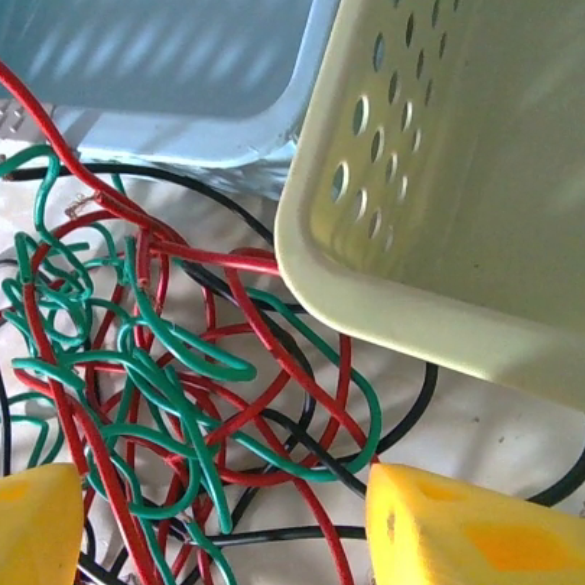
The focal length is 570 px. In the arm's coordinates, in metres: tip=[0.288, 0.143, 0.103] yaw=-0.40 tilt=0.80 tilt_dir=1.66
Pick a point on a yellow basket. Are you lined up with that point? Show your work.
Yellow basket: at (478, 221)
Where the gripper would land if lowered vertically: (332, 462)
Error right in the image: about 0.043 m
Error up in the image: about 0.068 m
Image right, in the arm's axes = (cos(yaw), sin(yaw)) = (cos(-0.40), sin(-0.40)) = (0.921, -0.389)
Image up, in the arm's axes = (-sin(yaw), cos(yaw)) = (0.389, 0.921)
Move = error right * image right + error up * image up = 0.043 * (0.921, -0.389) + 0.068 * (0.389, 0.921) = (0.066, 0.046) m
New position = tip + move = (0.288, 0.143) + (0.066, 0.046) = (0.354, 0.189) m
Distance to move = sqrt(0.066^2 + 0.046^2) = 0.080 m
Lined up (within 0.02 m)? 0.080 >= 0.02, so no
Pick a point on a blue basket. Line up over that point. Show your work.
Blue basket: at (171, 41)
Where the gripper would land if lowered vertically: (332, 462)
Error right in the image: about -0.062 m
Error up in the image: about 0.160 m
Image right, in the arm's axes = (cos(yaw), sin(yaw)) = (cos(-0.40), sin(-0.40)) = (0.921, -0.389)
Image up, in the arm's axes = (-sin(yaw), cos(yaw)) = (0.389, 0.921)
Move = error right * image right + error up * image up = -0.062 * (0.921, -0.389) + 0.160 * (0.389, 0.921) = (0.005, 0.171) m
New position = tip + move = (0.288, 0.143) + (0.005, 0.171) = (0.293, 0.314) m
Distance to move = sqrt(0.005^2 + 0.171^2) = 0.171 m
Lined up already (within 0.02 m)? 0.171 >= 0.02, so no
